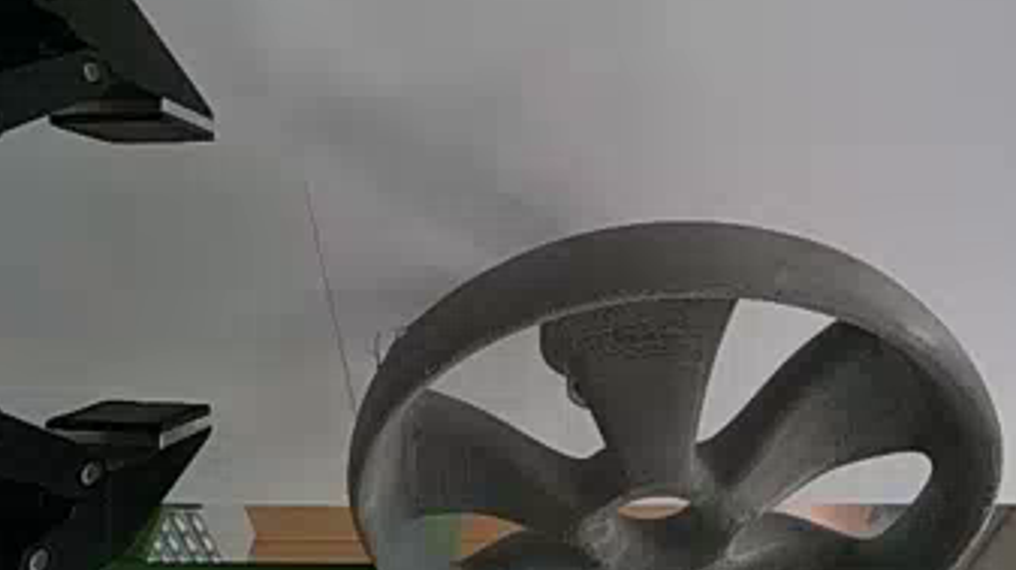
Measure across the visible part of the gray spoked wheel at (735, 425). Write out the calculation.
True size ≈ 25.9 cm
Edges: (360, 425), (996, 425)
Apparent size = 996 - 360 = 636 px
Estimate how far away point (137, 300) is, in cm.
52.5
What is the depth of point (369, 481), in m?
0.30
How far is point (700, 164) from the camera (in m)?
0.45
